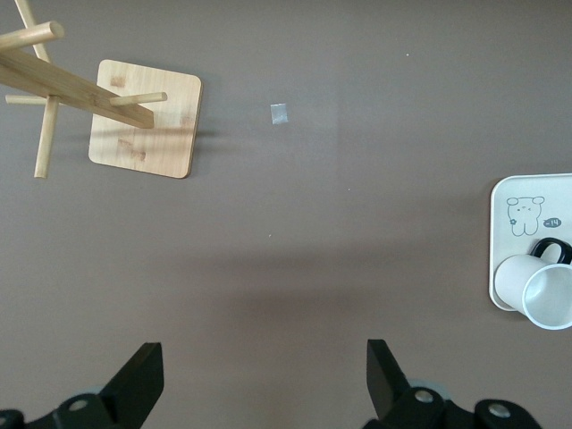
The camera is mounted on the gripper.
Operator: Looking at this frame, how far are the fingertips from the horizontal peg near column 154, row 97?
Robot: About 324 millimetres.
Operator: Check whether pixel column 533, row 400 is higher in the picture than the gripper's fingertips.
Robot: No.
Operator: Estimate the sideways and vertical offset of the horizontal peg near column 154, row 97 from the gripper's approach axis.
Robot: 139 millimetres to the left; 176 millimetres up.
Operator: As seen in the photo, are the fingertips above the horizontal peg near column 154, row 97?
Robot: No.
